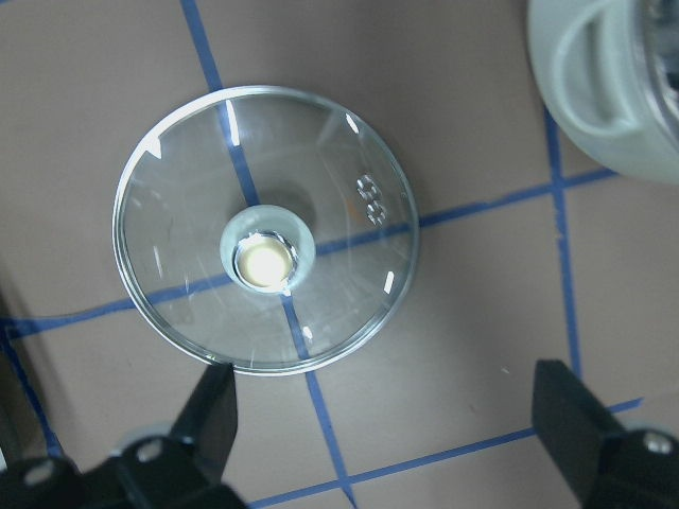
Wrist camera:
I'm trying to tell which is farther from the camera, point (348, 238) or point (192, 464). point (348, 238)
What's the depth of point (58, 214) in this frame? approximately 380 millimetres
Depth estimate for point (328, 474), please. approximately 481 millimetres
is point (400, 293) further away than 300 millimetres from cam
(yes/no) yes
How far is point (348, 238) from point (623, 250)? approximately 240 millimetres
